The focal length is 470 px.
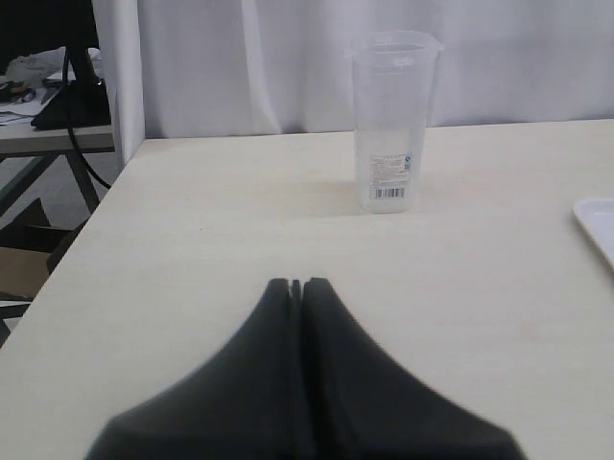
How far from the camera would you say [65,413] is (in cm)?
31.6

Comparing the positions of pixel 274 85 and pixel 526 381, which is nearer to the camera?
pixel 526 381

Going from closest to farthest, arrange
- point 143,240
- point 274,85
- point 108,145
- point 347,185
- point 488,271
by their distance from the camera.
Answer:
point 488,271 → point 143,240 → point 347,185 → point 274,85 → point 108,145

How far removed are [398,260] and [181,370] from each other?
0.686 ft

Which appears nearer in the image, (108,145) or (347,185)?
(347,185)

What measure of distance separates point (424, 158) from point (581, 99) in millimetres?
263

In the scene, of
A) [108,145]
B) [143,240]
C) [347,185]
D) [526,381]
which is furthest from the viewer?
[108,145]

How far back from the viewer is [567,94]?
0.668 meters

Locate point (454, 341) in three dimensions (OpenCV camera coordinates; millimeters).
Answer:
(110, 99, 351)

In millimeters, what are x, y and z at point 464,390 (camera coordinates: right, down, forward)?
(106, 121, 316)

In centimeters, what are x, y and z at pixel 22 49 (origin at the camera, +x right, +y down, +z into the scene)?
(-56.5, -31.8, 95.2)

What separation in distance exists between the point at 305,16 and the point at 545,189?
0.351 m

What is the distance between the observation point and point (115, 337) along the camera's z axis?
371mm

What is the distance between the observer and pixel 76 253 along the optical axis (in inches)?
18.38

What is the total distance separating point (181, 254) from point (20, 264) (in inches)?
35.47

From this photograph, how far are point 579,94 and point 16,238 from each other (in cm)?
134.5

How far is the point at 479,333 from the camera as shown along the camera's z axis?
0.356 metres

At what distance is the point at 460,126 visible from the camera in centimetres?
68.9

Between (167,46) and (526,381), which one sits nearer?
(526,381)

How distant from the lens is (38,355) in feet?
1.181

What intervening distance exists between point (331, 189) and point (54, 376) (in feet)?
1.073

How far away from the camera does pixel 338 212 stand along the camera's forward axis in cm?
50.6

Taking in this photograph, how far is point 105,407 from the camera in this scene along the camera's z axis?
31.9 centimetres
